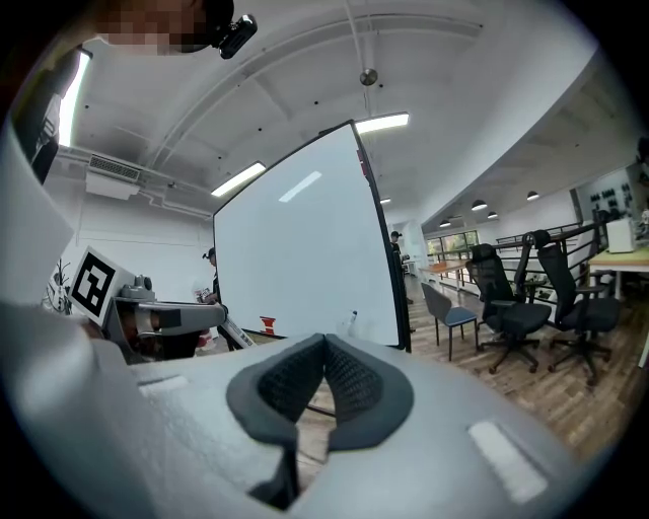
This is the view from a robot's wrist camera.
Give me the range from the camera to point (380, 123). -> About 59.3 inches
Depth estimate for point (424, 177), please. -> About 138.0 inches
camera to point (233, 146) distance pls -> About 88.3 inches
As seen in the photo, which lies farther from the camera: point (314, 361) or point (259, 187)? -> Point (259, 187)
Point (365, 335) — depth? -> About 19.8 inches
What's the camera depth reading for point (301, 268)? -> About 24.8 inches
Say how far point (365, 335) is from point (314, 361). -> About 19.0 inches
